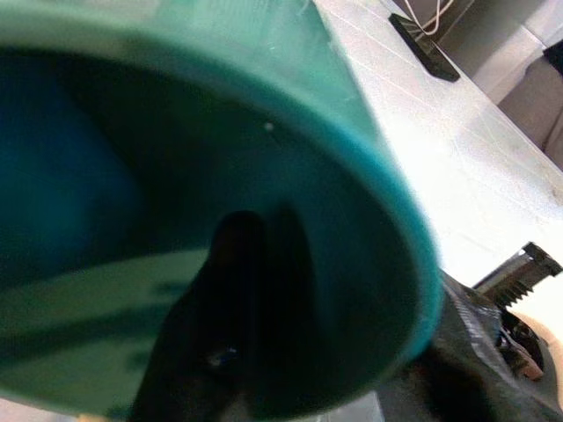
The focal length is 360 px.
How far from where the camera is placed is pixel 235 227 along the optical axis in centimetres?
8.6

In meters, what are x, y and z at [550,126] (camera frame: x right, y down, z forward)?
(0.592, -0.185, 0.787)

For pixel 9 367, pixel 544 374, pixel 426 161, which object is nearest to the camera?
pixel 9 367

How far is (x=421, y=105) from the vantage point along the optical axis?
18.87 inches

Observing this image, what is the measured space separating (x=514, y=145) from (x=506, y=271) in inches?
20.39

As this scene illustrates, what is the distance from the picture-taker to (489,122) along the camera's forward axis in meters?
0.573

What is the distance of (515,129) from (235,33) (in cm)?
71.6

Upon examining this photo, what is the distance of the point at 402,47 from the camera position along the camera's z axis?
0.581 m

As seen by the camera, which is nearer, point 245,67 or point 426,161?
point 245,67

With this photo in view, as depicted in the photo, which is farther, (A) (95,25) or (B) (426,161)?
(B) (426,161)

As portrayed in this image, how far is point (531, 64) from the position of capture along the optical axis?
0.809m

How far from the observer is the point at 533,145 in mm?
613

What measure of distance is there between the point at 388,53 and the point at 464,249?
33.9 centimetres

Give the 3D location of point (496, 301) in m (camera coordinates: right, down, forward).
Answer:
(0.088, 0.039, 0.147)

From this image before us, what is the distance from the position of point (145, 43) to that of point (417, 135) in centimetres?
43.2

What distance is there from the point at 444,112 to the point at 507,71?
731 millimetres

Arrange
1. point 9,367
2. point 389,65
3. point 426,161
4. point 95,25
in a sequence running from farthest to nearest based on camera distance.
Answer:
1. point 389,65
2. point 426,161
3. point 9,367
4. point 95,25

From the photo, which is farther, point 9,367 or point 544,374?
point 544,374

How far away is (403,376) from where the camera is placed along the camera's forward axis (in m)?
0.060

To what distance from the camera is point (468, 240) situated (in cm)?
34.9

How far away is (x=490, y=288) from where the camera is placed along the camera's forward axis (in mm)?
149

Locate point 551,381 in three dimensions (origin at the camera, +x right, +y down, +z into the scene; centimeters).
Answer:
(9.9, 6.5, 13.1)

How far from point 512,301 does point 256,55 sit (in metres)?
0.156
